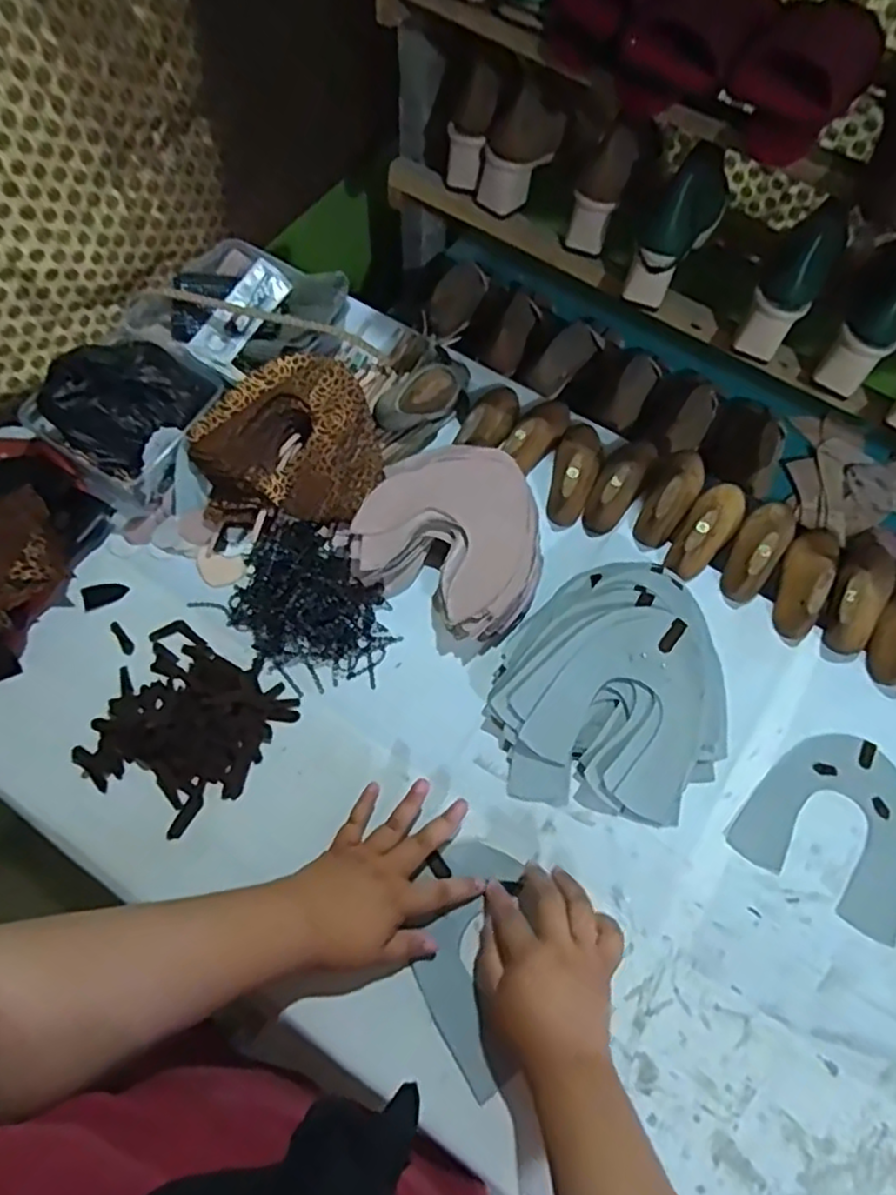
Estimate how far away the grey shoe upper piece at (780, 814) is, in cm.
64.0
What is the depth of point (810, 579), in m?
0.705
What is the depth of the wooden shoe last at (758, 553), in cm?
74.1
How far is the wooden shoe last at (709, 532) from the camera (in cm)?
74.8
